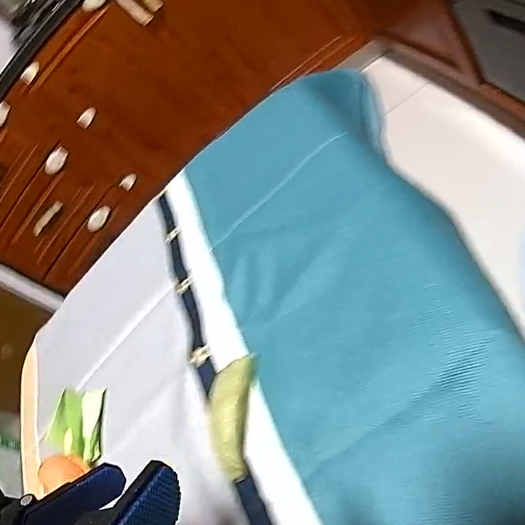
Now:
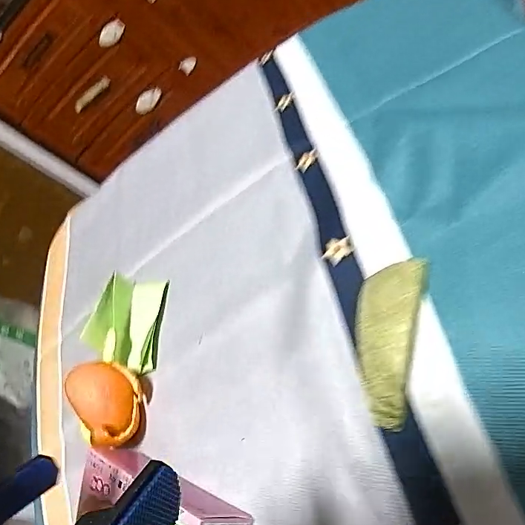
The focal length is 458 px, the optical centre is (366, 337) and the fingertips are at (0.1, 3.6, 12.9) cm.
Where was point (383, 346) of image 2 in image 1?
[222, 422]
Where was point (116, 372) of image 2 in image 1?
[72, 462]
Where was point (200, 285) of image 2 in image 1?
[124, 391]
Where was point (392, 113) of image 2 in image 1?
[238, 237]
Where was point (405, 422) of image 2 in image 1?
[244, 474]
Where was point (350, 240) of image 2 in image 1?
[207, 347]
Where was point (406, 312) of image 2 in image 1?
[234, 395]
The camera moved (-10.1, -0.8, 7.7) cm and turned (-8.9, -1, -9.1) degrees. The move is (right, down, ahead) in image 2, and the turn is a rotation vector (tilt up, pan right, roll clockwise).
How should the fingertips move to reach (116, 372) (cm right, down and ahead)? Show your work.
Match in image 1: (72, 462)
Lens distortion: too large to triangulate
Depth by eye ≈ 28.7 cm
Right of the camera ≈ -17.6 cm
Down from the camera ≈ 2.5 cm
From the fingertips = (right, down, depth) − fingertips = (-17.6, 2.5, 28.7) − (0.1, 3.6, 12.9) = (-17.7, -1.1, 15.8) cm
Between the fingers? no
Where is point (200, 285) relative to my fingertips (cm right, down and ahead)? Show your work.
Match in image 1: (124, 391)
Lens distortion: too large to triangulate
Depth by eye ≈ 30.9 cm
Right of the camera ≈ -11.9 cm
Down from the camera ≈ -3.7 cm
From the fingertips = (right, down, depth) − fingertips = (-11.9, -3.7, 30.9) − (0.1, 3.6, 12.9) = (-12.0, -7.3, 18.0) cm
Between the fingers? no
